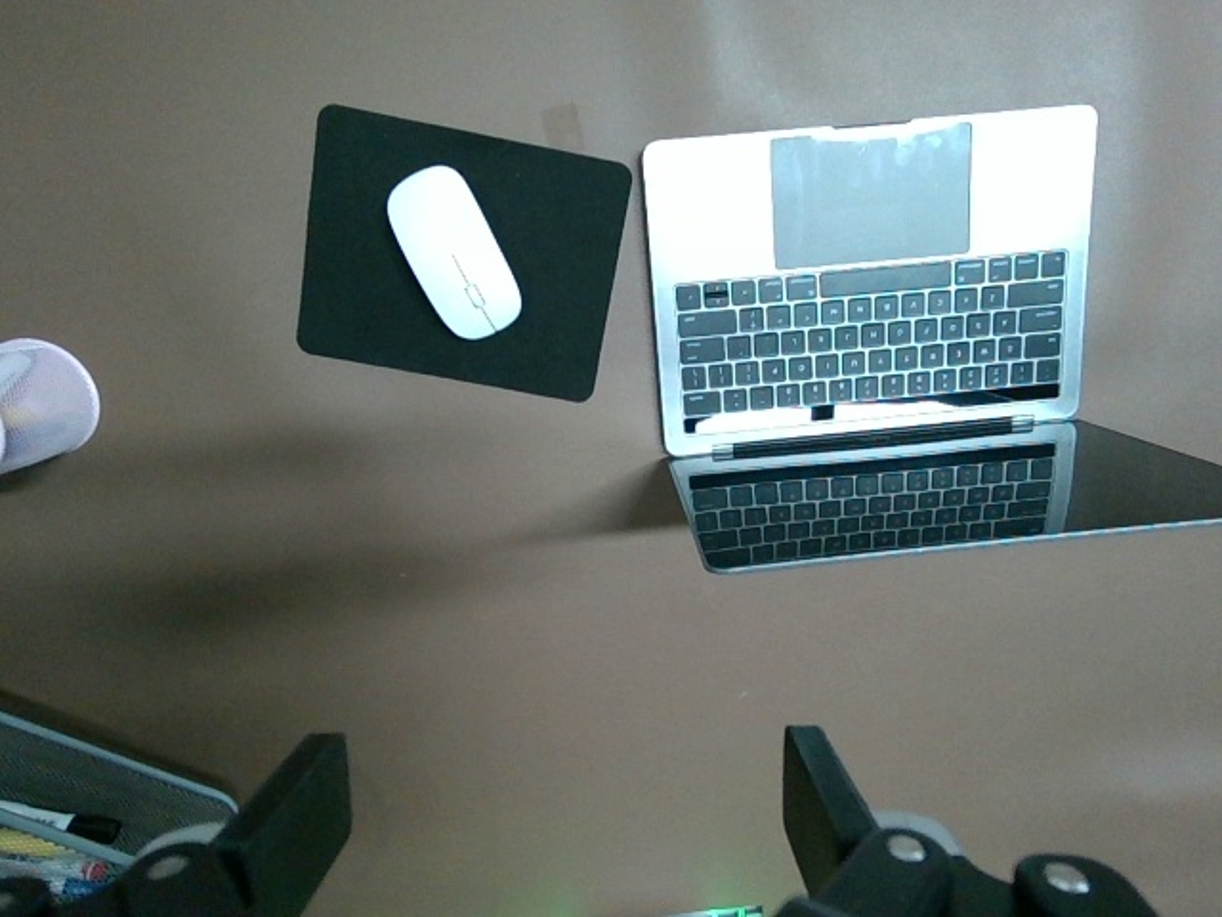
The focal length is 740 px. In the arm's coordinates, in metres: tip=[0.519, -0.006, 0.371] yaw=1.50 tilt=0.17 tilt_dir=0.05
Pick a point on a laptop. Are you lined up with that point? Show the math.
Laptop: at (867, 268)
Spot straight below the gripper: (591, 419)
Error right in the image: about 0.189 m
Error up in the image: about 0.101 m
Image right, in the arm's axes = (cos(yaw), sin(yaw)) = (cos(1.50), sin(1.50)) = (0.071, 0.997)
Image up, in the arm's axes = (-sin(yaw), cos(yaw)) = (-0.997, 0.071)
Move = error right * image right + error up * image up = 0.189 * (0.071, 0.997) + 0.101 * (-0.997, 0.071) = (-0.087, 0.196) m
Goal = tip + move = (0.519, -0.006) + (-0.087, 0.196) = (0.432, 0.190) m
Length of the move = sqrt((-0.087)^2 + 0.196^2) = 0.214 m
Lined up (within 0.02 m)? 0.214 >= 0.02, so no
